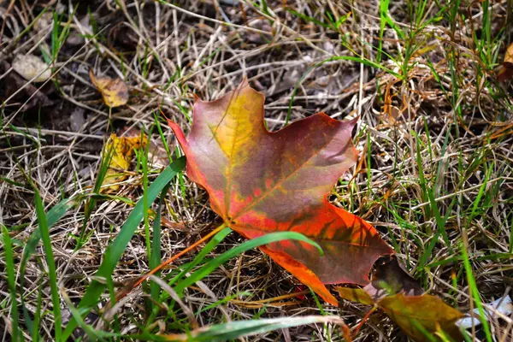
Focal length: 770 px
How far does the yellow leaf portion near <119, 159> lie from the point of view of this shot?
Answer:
40.1 centimeters
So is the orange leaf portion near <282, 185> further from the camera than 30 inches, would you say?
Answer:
no
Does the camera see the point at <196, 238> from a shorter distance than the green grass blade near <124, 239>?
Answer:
no
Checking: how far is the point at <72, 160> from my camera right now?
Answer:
40.8 centimeters
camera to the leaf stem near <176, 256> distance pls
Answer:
32.6 centimeters
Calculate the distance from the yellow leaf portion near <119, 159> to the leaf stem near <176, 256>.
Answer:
9.4 centimeters
